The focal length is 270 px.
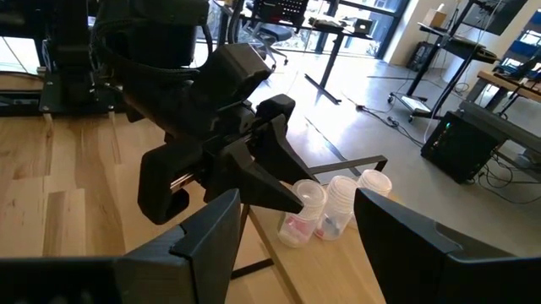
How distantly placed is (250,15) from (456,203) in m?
2.287

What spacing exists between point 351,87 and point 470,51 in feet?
4.658

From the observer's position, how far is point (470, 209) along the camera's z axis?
218.7cm

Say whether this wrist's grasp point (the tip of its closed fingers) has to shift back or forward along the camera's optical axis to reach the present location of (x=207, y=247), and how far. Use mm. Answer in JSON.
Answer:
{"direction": "back", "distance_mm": 42}

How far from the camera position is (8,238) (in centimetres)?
34.0

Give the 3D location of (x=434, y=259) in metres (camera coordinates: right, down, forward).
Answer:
(0.036, 0.024, 0.062)

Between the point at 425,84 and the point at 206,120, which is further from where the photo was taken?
the point at 425,84

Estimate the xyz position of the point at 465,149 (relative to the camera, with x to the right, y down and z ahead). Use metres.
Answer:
(1.681, -0.022, 2.413)

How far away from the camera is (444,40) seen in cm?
305.9

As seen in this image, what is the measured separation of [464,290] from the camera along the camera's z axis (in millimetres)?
54

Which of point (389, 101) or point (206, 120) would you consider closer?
point (206, 120)

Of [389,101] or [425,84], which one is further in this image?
[425,84]

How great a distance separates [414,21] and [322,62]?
192.2 centimetres

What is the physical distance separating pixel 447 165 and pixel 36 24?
2.944 meters

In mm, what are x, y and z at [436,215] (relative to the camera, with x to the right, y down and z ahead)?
(1188, 469, 2013)

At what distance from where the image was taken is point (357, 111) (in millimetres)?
3300

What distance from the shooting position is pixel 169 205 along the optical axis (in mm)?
211

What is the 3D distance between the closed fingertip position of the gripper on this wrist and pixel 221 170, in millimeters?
126

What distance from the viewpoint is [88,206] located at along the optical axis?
1.321ft

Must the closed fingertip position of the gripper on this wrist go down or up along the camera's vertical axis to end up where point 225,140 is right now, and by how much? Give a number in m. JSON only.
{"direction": "up", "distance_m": 0.029}

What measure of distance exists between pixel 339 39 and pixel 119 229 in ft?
10.702

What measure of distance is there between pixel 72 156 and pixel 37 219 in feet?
0.449

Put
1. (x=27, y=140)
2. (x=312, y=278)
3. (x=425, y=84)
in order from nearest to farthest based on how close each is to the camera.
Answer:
(x=312, y=278) → (x=27, y=140) → (x=425, y=84)

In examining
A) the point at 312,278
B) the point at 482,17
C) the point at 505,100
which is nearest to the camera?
the point at 312,278

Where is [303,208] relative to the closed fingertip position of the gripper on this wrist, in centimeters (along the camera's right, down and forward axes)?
(1.3, 2.8, 11.8)

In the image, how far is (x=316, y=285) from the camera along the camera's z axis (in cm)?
23.5

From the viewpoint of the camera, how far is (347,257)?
0.875 feet
